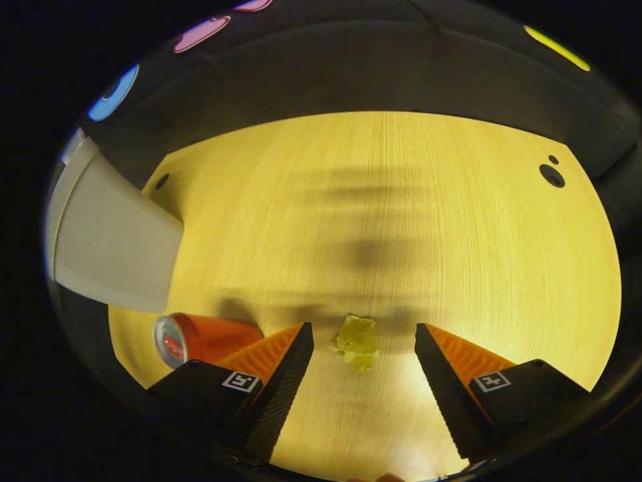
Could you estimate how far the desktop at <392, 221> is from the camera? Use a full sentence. The distance from the camera to the desktop at <392, 221> comes out to 9.3 inches.
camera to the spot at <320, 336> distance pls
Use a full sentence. The spot at <320, 336> appears at a camera distance of 8.2 inches.
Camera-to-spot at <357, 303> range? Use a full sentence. The camera is separated from the spot at <357, 303> by 8.3 inches.
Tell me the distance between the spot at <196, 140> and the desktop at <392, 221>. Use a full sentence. Taking depth into account, the spot at <196, 140> and the desktop at <392, 221> are 20.5 inches apart.
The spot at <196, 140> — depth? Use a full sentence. The spot at <196, 140> lies at roughly 16.9 inches from the camera.
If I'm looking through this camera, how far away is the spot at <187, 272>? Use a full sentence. Relative to the camera, the spot at <187, 272> sits at a depth of 12.0 inches.
